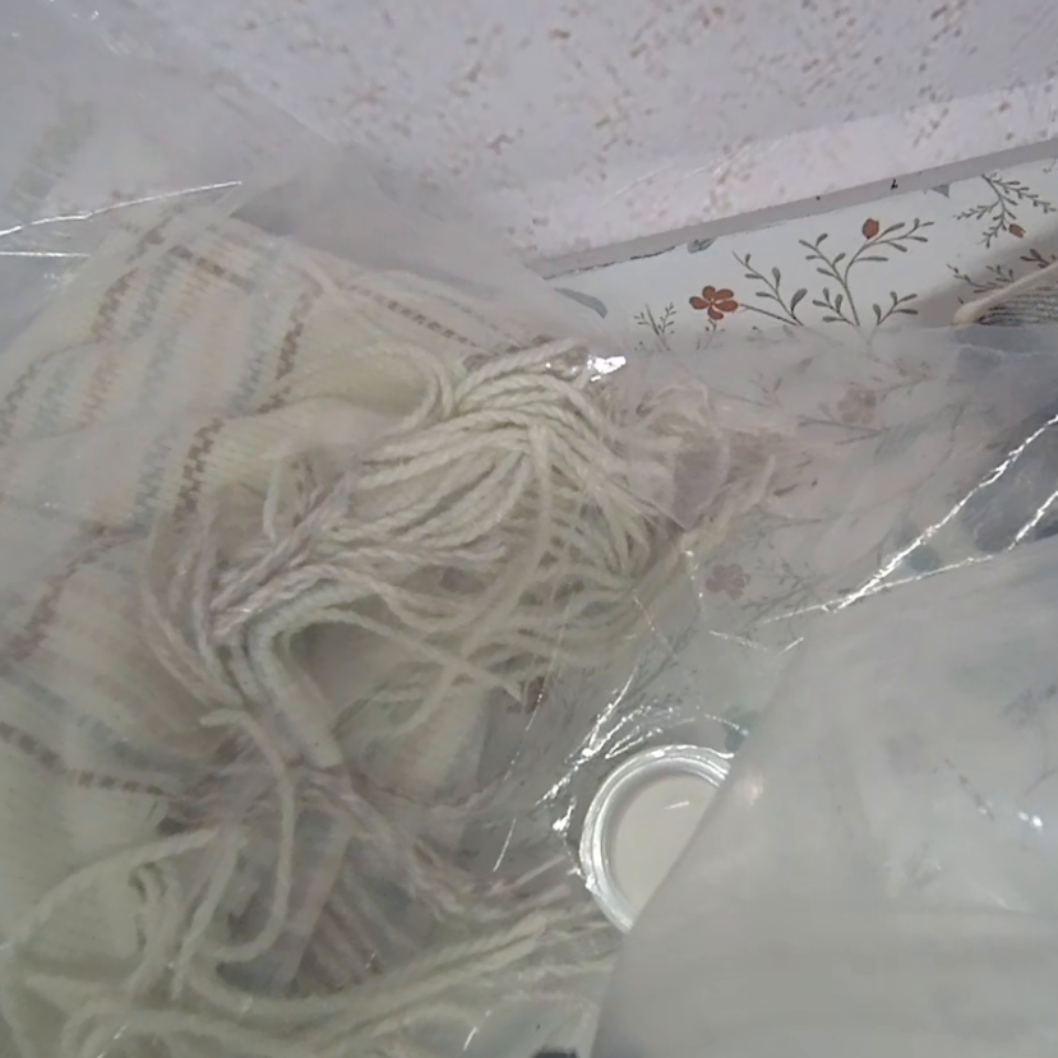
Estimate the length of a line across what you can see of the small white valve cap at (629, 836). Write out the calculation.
Physical span: about 5.2 cm
Edges: (593, 894), (687, 744)
Apparent span = sqrt((687 - 593)^2 + (894 - 744)^2) = 177 px
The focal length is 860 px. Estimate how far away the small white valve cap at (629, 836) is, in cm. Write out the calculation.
Depth = focal length * physical span / apparent span = 860 * 5.2 / 177 = 25.3 cm
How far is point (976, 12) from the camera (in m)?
0.363
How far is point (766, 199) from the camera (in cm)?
39.0
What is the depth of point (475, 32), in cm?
32.1
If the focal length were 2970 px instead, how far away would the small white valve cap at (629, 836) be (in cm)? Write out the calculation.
Depth = focal length * physical span / apparent span = 2970 * 5.2 / 177 = 87.3 cm
